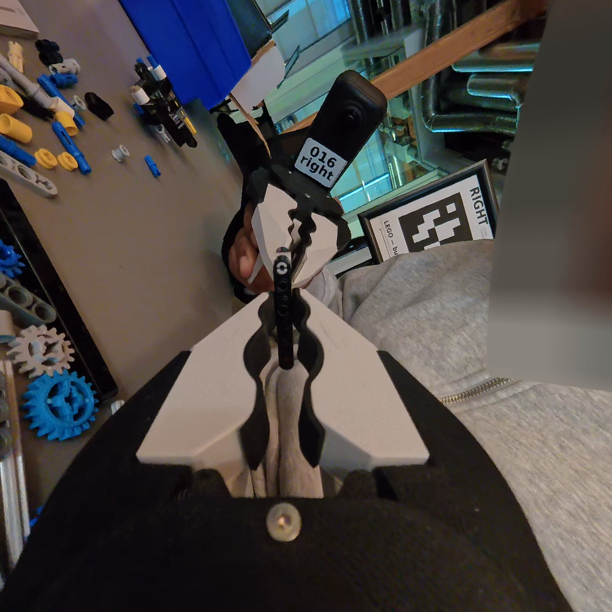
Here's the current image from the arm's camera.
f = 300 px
What's the length of the vector from the grey table at x=149, y=235 to the point at x=124, y=375?
(A) 6.0 inches (B) 4.0 inches
-> B
Using depth, how far is the point at x=49, y=225 from the blue bin at x=183, y=28?
(A) 5.4 inches (B) 14.0 inches (C) 8.6 inches
-> B
Give me the depth of the grey table at x=149, y=235.
(A) 14.8 inches (B) 29.9 inches (C) 7.3 inches
-> C
Given the point at x=77, y=353 and the point at x=124, y=375, return the one farther from the camera.
(A) the point at x=77, y=353 (B) the point at x=124, y=375
-> B
